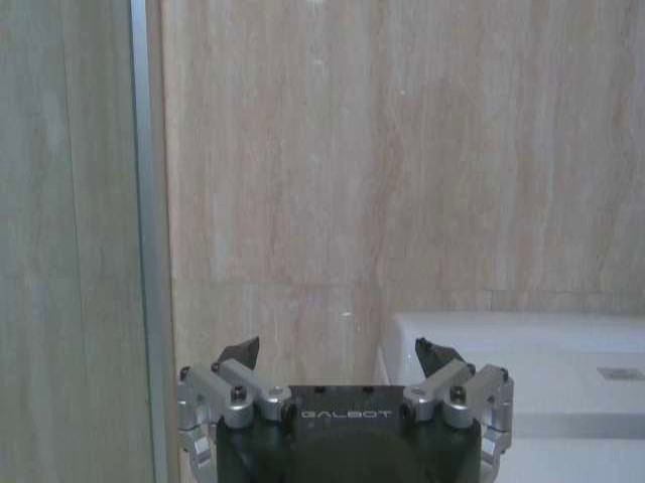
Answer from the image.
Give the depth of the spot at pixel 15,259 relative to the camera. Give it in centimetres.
Around 54.4 centimeters.
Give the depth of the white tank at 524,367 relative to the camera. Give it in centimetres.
Around 31.2 centimeters.
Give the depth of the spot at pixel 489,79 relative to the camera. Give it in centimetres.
Around 54.1 centimeters.
